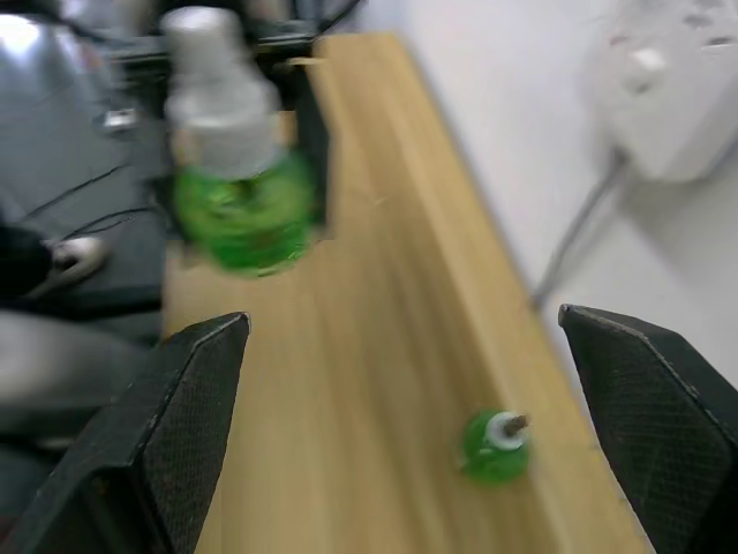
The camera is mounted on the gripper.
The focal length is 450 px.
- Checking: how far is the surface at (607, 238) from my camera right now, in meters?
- Approximately 0.327 meters.
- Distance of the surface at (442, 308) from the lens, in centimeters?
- Approximately 36.8 centimeters.
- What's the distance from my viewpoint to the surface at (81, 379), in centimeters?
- Approximately 38.4 centimeters.
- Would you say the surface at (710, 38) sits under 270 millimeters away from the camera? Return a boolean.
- True
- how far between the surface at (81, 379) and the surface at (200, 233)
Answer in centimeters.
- Approximately 33.1 centimeters.
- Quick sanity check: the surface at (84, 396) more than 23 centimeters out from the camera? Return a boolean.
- True
